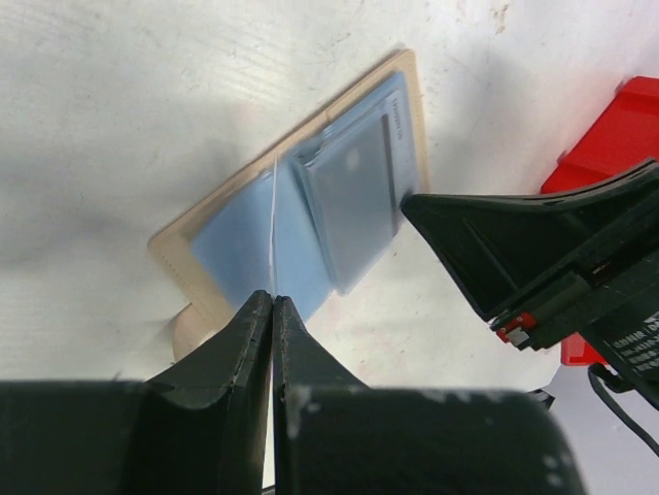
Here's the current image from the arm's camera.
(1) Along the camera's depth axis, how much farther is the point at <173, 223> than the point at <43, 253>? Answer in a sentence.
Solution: Relative to the camera, the point at <173, 223> is deeper than the point at <43, 253> by 1.2 inches.
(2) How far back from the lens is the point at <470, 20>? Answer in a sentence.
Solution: The distance between the camera and the point at <470, 20> comes out to 10.1 inches.
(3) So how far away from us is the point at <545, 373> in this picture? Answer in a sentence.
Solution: The point at <545, 373> lies at roughly 28.6 inches from the camera.
